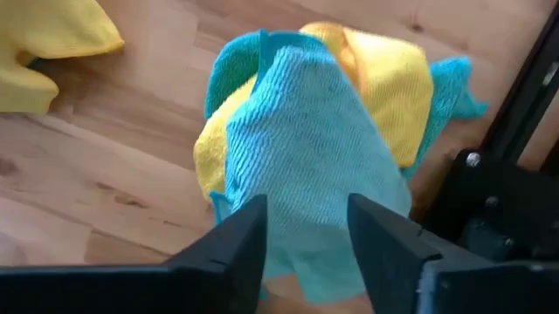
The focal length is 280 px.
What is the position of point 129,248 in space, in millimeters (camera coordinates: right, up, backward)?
(-154, -90, -280)

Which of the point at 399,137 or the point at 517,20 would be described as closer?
the point at 399,137

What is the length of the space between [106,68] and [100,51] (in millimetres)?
20

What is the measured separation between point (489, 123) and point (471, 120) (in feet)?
0.052

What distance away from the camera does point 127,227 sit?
0.906 feet

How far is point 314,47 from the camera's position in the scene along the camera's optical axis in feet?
0.536

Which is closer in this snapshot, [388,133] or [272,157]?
[272,157]

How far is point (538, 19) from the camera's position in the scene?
0.728 feet

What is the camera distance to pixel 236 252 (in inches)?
2.48

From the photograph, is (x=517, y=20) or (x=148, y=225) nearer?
(x=517, y=20)

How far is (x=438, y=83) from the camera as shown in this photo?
207 millimetres

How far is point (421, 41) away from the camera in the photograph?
22.9 cm

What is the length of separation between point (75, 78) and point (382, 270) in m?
0.293

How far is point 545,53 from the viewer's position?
0.219m

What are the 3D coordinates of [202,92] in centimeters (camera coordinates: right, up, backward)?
(-7.2, 5.7, -24.7)

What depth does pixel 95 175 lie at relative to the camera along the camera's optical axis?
26.7cm

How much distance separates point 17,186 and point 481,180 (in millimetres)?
416

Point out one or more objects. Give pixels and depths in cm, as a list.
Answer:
- yellow towel (383, 71): 18.4 cm
- teal towel (305, 149): 15.2 cm
